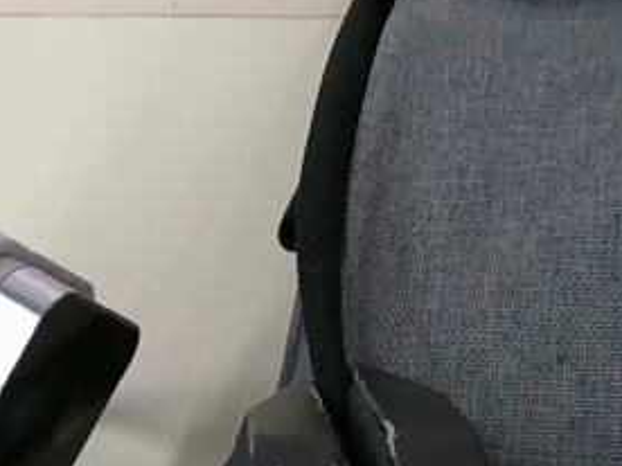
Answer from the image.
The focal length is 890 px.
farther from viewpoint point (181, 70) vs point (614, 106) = point (181, 70)
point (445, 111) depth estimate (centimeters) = 12.8
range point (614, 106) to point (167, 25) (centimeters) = 25.7
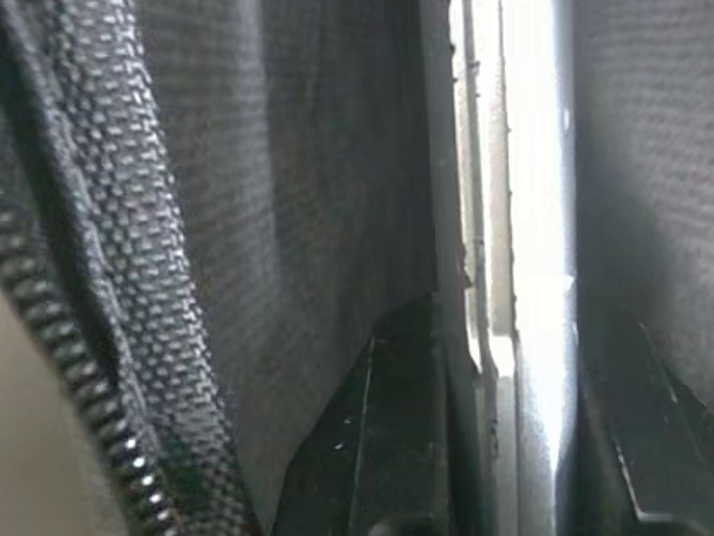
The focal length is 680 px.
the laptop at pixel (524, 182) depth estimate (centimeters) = 6.0
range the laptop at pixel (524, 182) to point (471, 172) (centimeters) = 0.5
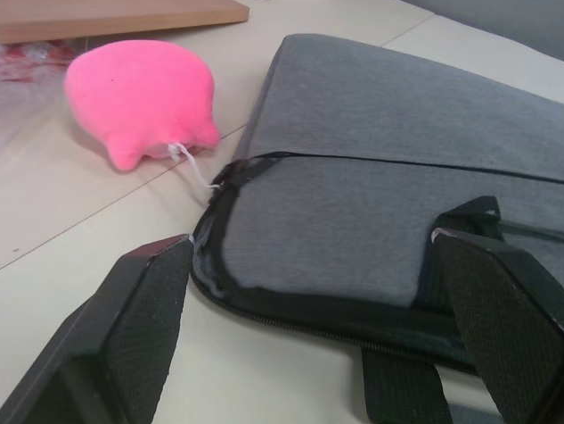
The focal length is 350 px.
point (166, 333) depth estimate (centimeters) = 7.8
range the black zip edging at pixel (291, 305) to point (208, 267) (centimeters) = 4.6
